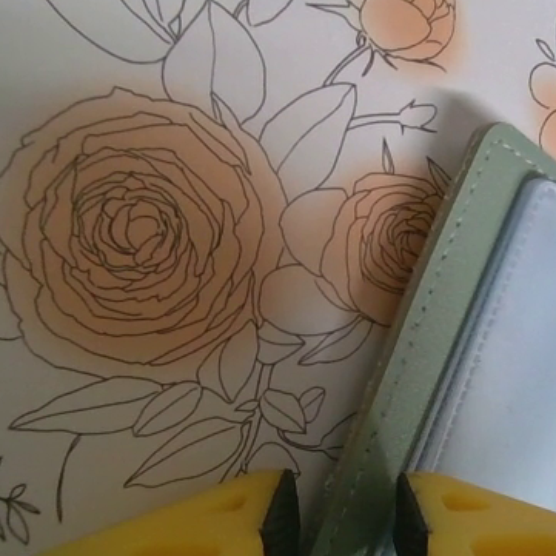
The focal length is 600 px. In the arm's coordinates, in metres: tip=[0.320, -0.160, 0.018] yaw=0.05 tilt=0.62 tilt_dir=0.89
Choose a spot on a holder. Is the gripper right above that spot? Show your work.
Holder: pixel (430, 325)
Where the gripper would land: (346, 499)
Error right in the image ≈ 0.014 m
Error up in the image ≈ 0.026 m
Image right, in the arm's axes = (cos(yaw), sin(yaw)) = (cos(0.05), sin(0.05)) = (0.999, 0.050)
Image up, in the arm's axes = (-sin(yaw), cos(yaw)) = (-0.050, 0.999)
Move = error right × image right + error up × image up = 0.014 × (0.999, 0.050) + 0.026 × (-0.050, 0.999) = (0.013, 0.027) m
New position = tip + move = (0.320, -0.160) + (0.013, 0.027) = (0.333, -0.133) m
Length of the move = √(0.013² + 0.027²) = 0.030 m
Lined up (within 0.02 m)? 0.030 ≥ 0.02, so no
